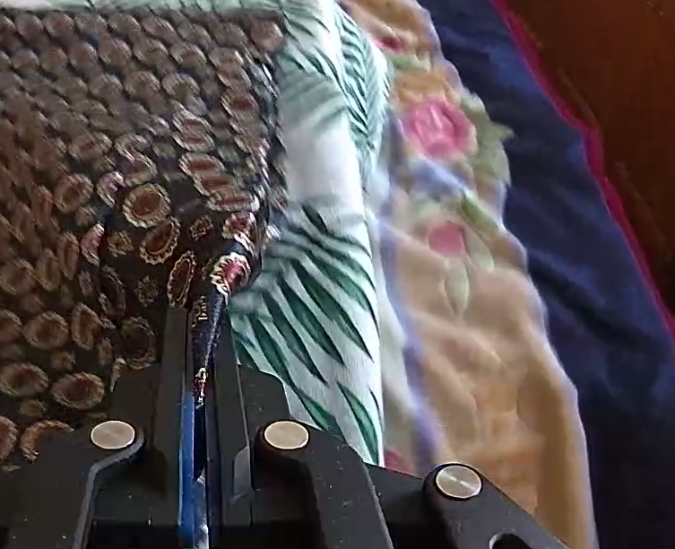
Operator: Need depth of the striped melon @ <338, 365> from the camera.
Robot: not found
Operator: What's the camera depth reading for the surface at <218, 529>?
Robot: ~2.8 inches
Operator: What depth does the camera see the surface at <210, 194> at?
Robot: ~8.2 inches
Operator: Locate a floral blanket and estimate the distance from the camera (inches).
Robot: <451, 202>, 24.1 inches
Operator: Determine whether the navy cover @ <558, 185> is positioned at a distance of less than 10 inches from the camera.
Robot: no
